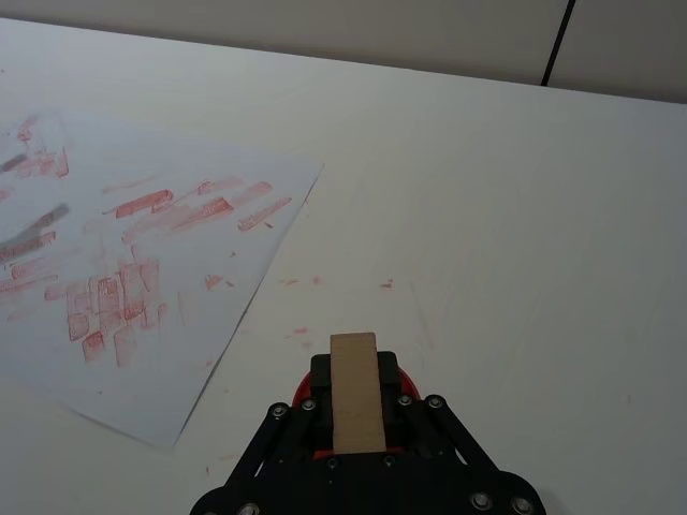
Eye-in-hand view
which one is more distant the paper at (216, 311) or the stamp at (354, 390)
paper
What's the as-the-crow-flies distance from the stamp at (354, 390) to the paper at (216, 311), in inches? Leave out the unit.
5.8
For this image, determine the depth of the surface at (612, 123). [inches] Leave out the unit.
12.9
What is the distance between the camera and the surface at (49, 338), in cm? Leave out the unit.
26.2
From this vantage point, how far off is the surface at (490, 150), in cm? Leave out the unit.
32.3
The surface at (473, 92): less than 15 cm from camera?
No
